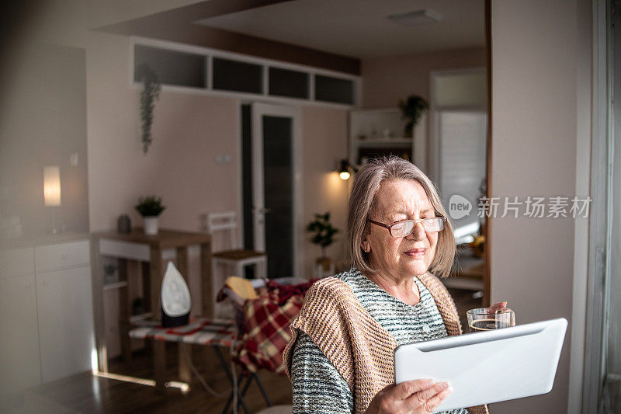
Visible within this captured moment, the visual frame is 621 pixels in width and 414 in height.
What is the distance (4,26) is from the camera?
421cm

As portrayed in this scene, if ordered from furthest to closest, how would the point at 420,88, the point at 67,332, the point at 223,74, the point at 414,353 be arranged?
1. the point at 420,88
2. the point at 223,74
3. the point at 67,332
4. the point at 414,353

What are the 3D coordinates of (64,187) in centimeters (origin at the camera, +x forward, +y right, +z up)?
(455, -196, 15)

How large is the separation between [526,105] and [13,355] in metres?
3.63

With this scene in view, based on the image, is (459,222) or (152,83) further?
(459,222)

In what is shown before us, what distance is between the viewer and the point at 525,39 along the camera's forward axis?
2459mm

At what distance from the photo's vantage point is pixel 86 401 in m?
3.86

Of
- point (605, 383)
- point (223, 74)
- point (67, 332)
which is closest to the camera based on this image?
point (605, 383)

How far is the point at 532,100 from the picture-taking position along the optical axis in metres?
2.46

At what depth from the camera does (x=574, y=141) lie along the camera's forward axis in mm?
2355

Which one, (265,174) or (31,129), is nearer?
(31,129)

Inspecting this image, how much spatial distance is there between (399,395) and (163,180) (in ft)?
13.8

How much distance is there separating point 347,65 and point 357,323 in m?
6.17

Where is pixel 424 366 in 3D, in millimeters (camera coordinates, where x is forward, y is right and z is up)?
(1154, 229, -320)

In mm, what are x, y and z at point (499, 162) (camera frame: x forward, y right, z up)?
(2545, 838, 196)

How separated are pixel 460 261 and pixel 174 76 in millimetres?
3516

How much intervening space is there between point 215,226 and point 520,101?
3.54 m

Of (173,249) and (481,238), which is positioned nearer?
(173,249)

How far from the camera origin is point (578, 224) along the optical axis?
2.38 metres

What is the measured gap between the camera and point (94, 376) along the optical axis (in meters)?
4.38

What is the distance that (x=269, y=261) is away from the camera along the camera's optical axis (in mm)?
6316

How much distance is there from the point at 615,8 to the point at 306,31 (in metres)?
3.74

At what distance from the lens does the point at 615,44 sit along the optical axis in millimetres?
2340
